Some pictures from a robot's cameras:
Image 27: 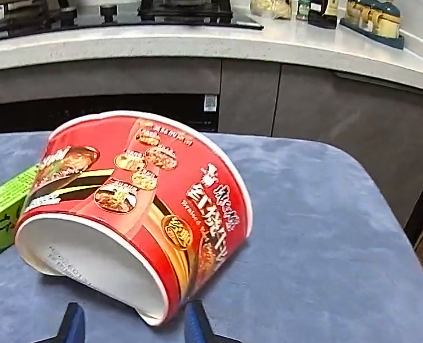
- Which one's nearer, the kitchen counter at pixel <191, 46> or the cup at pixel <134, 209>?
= cup
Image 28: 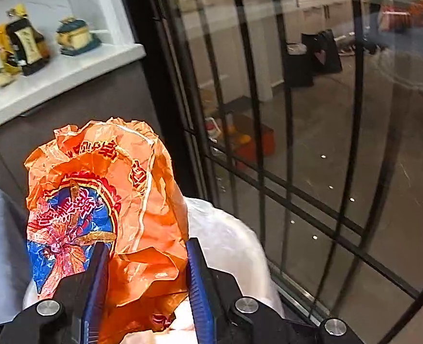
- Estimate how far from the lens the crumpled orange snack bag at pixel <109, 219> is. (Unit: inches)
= 5.0
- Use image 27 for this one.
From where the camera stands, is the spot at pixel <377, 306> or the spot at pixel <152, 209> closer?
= spot at pixel <152, 209>
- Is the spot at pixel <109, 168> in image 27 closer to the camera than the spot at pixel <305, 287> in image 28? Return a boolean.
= True
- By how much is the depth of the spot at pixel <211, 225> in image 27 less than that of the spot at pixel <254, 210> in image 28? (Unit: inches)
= 27.7
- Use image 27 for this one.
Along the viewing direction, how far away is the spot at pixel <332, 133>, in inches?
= 29.9
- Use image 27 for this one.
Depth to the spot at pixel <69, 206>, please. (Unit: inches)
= 6.2
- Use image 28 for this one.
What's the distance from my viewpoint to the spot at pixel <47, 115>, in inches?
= 29.4
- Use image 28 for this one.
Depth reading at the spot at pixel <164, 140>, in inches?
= 41.8
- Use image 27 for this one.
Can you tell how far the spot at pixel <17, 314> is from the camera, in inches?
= 7.5
